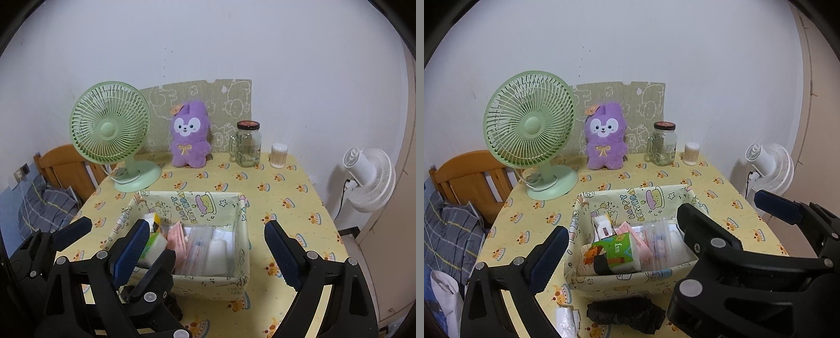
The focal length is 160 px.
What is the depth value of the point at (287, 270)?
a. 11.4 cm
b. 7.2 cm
b
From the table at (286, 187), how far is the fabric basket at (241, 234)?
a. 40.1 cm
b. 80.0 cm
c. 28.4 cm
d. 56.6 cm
c
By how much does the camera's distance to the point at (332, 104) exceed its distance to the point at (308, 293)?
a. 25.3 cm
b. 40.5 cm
b
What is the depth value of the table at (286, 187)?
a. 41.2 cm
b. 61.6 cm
a
